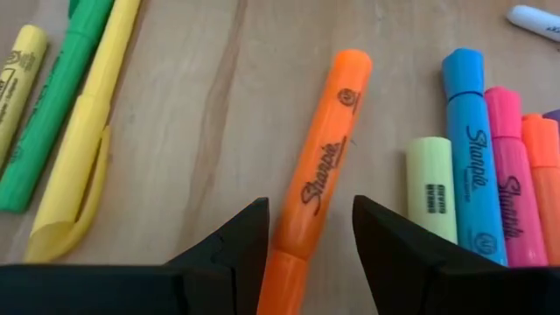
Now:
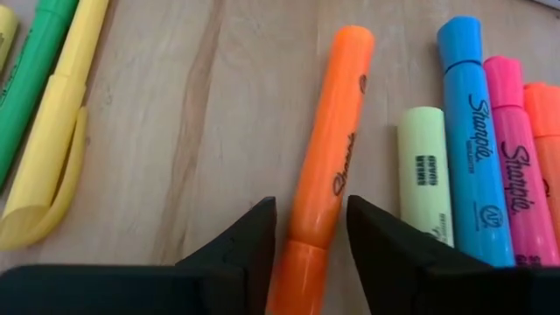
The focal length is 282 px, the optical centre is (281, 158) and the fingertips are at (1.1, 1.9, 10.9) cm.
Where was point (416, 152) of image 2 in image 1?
[426, 181]
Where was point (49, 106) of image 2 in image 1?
[76, 126]
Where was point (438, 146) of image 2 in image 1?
[447, 175]
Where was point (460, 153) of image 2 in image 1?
[458, 181]
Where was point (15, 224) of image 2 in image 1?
[43, 239]
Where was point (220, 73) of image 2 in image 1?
[238, 95]
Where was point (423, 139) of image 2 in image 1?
[434, 168]
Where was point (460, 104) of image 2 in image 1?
[460, 134]
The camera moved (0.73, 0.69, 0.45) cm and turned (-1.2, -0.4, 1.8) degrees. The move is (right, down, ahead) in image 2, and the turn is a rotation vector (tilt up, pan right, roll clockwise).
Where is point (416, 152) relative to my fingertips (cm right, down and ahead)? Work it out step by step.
In image 1: (426, 181)
Lens distortion: small
Corrected for the turn = (426, 181) rotated by (1.2, 0.4, -1.8) degrees = (429, 171)
Parallax in y = 171 - 152 = 19 px
Pixels from centre = 171 - 158 = 13 px
Depth = (focal length × move down - pixels from centre × move ahead) / parallax = (282 × 0.69 - 13 × 0.45) / 19 = (194.58 - 5.85) / 19 = 188.73 / 19 = 9.9 cm
Right of the camera = (x - centre x) × depth / focal length = (416 - 281) × 9.9 / 282 = 4.7 cm
Down from the camera = (y - centre y) × depth / focal length = (152 - 158) × 9.9 / 282 = -0.2 cm
Offset = (right, down, depth) - fingertips = (4.7, -0.2, 9.9) - (1.1, 1.9, 10.9) = (3.6, -2.1, -1.0) cm
Is that point where the fingertips would close? no
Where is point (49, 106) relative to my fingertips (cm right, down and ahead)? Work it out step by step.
In image 1: (76, 126)
Lens distortion: small
Corrected for the turn = (76, 126) rotated by (1.2, 0.4, -1.8) degrees = (78, 127)
Parallax in x = 78 - 49 = 29 px
Pixels from centre = 78 - 281 = -203 px
Depth = (focal length × move right - pixels from centre × move ahead) / parallax = (282 × 0.73 - (-203) × 0.45) / 29 = (205.86 - (-91.35)) / 29 = 297.21 / 29 = 10.2 cm
Right of the camera = (x - centre x) × depth / focal length = (49 - 281) × 10.2 / 282 = -8.4 cm
Down from the camera = (y - centre y) × depth / focal length = (106 - 158) × 10.2 / 282 = -1.9 cm
Offset = (right, down, depth) - fingertips = (-8.4, -1.9, 10.2) - (1.1, 1.9, 10.9) = (-9.5, -3.8, -0.7) cm
Is that point where the fingertips would close? no
